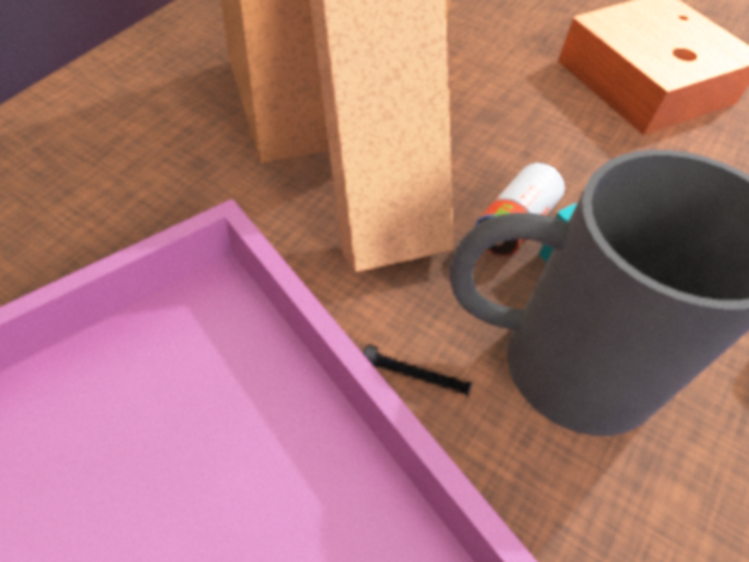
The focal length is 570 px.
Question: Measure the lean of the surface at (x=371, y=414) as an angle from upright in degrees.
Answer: 1

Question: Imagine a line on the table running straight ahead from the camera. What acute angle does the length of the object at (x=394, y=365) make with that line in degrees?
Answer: 78

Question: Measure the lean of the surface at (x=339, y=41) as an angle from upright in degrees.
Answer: 30

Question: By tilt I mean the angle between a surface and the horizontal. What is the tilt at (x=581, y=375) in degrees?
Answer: 90

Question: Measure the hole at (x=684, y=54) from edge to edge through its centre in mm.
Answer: 16

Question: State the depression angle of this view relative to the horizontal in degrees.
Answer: 52

